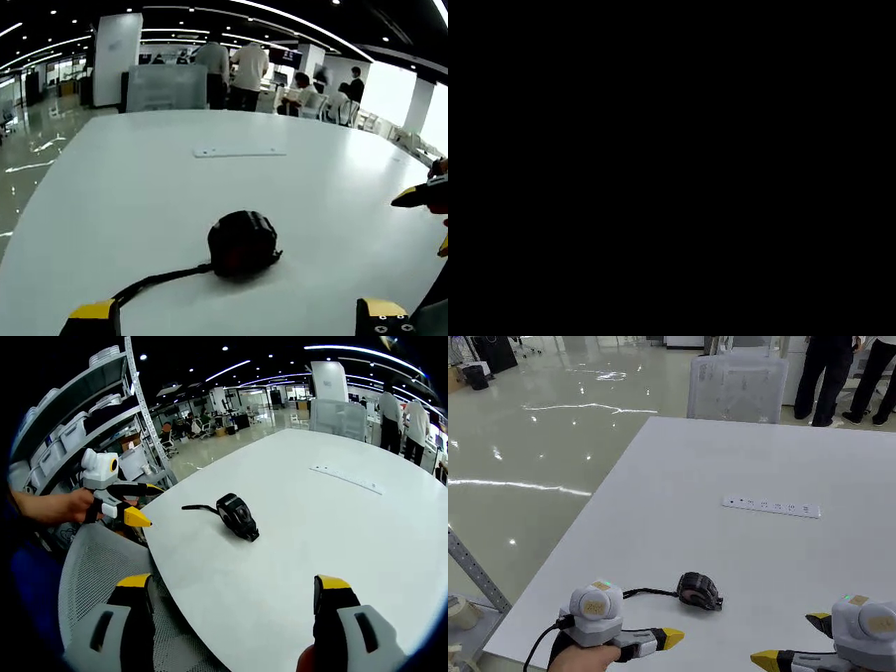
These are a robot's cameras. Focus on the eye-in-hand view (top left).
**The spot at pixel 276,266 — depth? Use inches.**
10.9 inches

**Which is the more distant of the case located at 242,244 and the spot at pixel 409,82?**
the spot at pixel 409,82

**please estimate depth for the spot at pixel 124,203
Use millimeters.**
367 millimeters

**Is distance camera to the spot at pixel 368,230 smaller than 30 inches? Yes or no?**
yes

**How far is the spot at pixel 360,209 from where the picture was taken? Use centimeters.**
43.8 centimeters

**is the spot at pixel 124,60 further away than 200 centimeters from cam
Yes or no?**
yes

